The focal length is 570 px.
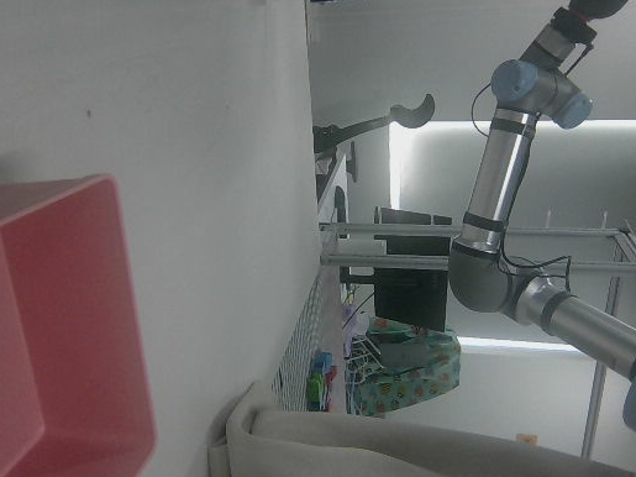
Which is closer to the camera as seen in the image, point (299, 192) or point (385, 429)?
point (385, 429)

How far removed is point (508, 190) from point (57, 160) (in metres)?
0.803

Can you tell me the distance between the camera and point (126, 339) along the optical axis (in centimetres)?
44.3

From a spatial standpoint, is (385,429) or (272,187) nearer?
(385,429)

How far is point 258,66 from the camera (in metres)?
1.047

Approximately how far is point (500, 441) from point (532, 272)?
1.158 ft

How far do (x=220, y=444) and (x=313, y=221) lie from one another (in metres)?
0.784

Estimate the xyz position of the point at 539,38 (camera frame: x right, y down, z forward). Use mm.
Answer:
(426, -384, 1083)

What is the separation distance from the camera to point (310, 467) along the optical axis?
82.1 centimetres

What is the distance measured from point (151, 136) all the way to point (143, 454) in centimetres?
35.1

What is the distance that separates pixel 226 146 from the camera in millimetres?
898

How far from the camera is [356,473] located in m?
0.827

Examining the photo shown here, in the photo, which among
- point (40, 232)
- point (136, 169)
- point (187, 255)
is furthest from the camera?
point (187, 255)

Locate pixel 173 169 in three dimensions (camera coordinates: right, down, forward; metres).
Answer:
(-0.182, -0.087, 0.719)

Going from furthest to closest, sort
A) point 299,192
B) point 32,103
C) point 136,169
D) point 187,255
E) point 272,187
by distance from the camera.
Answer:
point 299,192 > point 272,187 > point 187,255 > point 136,169 > point 32,103

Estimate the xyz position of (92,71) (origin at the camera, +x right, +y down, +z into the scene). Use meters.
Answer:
(-0.215, -0.159, 0.541)

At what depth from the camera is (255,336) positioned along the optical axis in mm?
1077

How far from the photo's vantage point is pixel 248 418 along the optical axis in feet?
3.063

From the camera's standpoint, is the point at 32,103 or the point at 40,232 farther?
the point at 32,103

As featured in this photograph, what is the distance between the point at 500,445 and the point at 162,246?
23.33 inches

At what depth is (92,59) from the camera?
54.0 centimetres

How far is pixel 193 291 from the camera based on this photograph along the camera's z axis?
0.792m

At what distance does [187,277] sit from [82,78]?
1.037 feet
